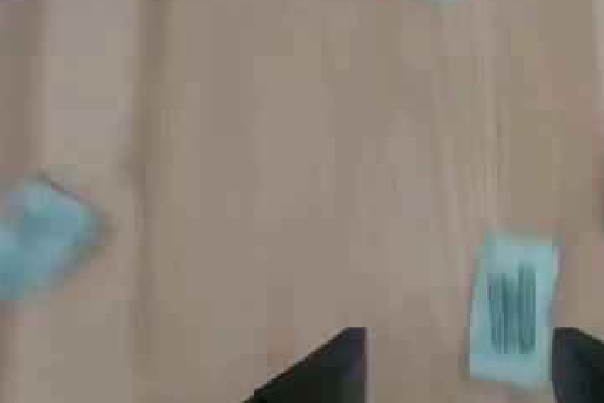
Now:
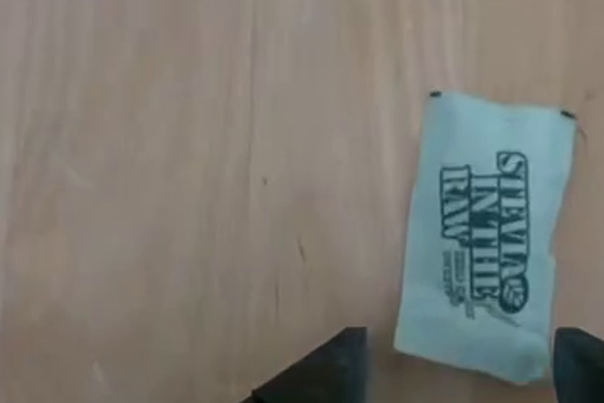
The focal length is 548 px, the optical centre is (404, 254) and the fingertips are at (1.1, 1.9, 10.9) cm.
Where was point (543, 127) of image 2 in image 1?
[543, 251]
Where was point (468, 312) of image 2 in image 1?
[504, 351]
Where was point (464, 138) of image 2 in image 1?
[501, 257]
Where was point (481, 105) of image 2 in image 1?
[510, 240]
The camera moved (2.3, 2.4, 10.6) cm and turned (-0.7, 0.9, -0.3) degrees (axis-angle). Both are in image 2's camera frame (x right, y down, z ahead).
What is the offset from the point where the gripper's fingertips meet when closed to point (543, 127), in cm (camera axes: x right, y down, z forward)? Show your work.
Match in image 1: (543, 251)
Lens distortion: small
Without the rotation = (543, 251) rotated by (0.7, -0.9, 0.3) degrees = (534, 245)
Shift in y = 245 - 127 = 118 px
Pixels from centre = 245 - 254 = -9 px
Depth = (focal length * move down - pixels from centre * move ahead) / shift = (548 * 2.4 - (-9) * 10.6) / 118 = (1315.2 - (-95.4)) / 118 = 1410.6 / 118 = 12.0 cm
Right of the camera = (x - centre x) * depth / focal length = (543 - 404) * 12.0 / 548 = 3.0 cm
Down from the camera = (y - centre y) * depth / focal length = (127 - 254) * 12.0 / 548 = -2.8 cm
From the fingertips = (right, down, depth) - fingertips = (3.0, -2.8, 12.0) - (1.1, 1.9, 10.9) = (1.9, -4.7, 1.1) cm
Would closing now pinch that exact spot? no
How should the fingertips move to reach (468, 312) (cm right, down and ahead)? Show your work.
Match in image 1: (504, 351)
Lens distortion: small
Without the rotation = (504, 351) rotated by (0.7, -0.9, 0.3) degrees = (494, 344)
Shift in y = 344 - 312 = 32 px
Pixels from centre = 344 - 254 = 90 px
Depth = (focal length * move down - pixels from centre * move ahead) / shift = (548 * 2.4 - 90 * 10.6) / 32 = (1315.2 - 954) / 32 = 361.2 / 32 = 11.3 cm
Right of the camera = (x - centre x) * depth / focal length = (468 - 404) * 11.3 / 548 = 1.3 cm
Down from the camera = (y - centre y) * depth / focal length = (312 - 254) * 11.3 / 548 = 1.2 cm
From the fingertips = (right, down, depth) - fingertips = (1.3, 1.2, 11.3) - (1.1, 1.9, 10.9) = (0.2, -0.7, 0.4) cm
Would closing now pinch that exact spot? maybe
